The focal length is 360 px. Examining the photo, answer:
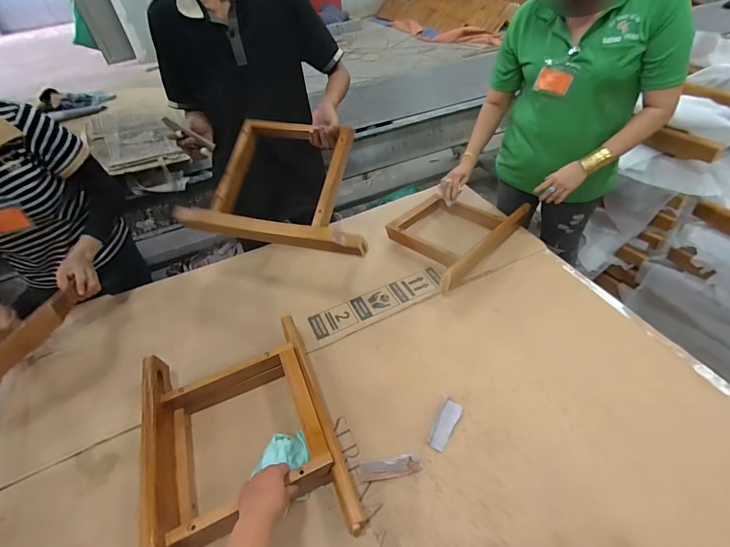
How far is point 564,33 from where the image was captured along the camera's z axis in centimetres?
95.0

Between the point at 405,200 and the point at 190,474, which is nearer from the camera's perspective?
the point at 190,474

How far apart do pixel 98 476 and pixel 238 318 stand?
0.47 meters

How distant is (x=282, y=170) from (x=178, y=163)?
0.50 metres

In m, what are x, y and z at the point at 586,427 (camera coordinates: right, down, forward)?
(0.471, 0.327, 0.760)

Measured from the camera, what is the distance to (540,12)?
3.269ft

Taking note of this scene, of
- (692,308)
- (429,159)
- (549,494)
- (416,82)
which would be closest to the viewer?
(549,494)

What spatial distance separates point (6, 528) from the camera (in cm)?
75.5

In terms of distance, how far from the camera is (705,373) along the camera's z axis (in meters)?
0.83

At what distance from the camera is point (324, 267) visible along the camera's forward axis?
1.13 metres

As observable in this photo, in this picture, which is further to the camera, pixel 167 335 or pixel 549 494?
pixel 167 335

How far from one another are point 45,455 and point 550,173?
154.8cm

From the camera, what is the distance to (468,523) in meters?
0.66

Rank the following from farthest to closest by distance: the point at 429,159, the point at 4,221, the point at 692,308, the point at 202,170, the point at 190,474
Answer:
the point at 429,159 > the point at 202,170 > the point at 692,308 > the point at 4,221 > the point at 190,474

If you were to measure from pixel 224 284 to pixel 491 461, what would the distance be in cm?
88.8

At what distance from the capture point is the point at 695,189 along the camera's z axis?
1138 millimetres

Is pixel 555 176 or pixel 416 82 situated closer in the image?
pixel 555 176

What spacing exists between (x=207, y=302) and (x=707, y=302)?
1.66 metres

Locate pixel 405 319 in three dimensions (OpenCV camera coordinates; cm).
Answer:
(11.4, 12.5, 100.0)

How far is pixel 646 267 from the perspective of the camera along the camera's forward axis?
1357 millimetres

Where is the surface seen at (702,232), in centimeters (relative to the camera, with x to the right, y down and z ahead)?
(113.5, -13.9, 118.7)

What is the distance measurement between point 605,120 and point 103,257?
57.97 inches

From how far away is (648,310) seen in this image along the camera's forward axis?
142.1cm
